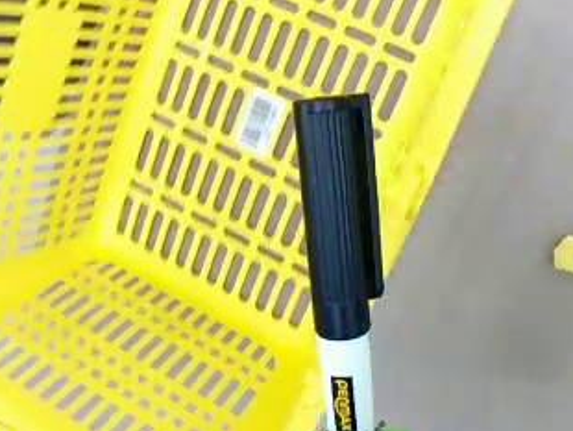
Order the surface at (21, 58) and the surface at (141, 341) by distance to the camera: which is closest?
The surface at (21, 58).
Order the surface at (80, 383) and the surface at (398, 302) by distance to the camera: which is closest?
The surface at (80, 383).
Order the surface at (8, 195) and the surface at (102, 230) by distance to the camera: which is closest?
The surface at (8, 195).
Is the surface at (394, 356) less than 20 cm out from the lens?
No.
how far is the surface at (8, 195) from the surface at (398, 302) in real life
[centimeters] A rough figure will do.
Approx. 27 cm.
